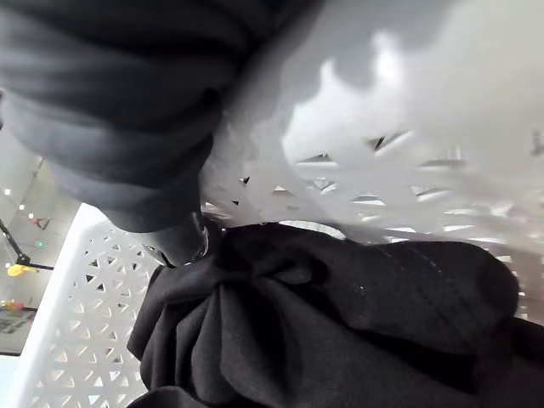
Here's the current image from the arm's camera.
Q1. Do you think pixel (x=213, y=149) or pixel (x=68, y=324) is closer to the camera?
A1. Pixel (x=213, y=149) is nearer the lens.

Q2. which of pixel (x=380, y=37) and pixel (x=133, y=205) does the camera see from farther away
A2. Pixel (x=133, y=205), by depth.

Q3. please estimate depth for pixel (x=250, y=142)
A3. Around 6.3 cm.

Q4. What depth does the camera see pixel (x=223, y=156) at?
A4. Roughly 7.0 cm.

Q5. Let me know the depth of pixel (x=367, y=226).
A5. Approximately 7.6 cm.

Q6. Checking: how far is pixel (x=68, y=324) from pixel (x=380, y=37)?
A6. Just about 19.9 cm.

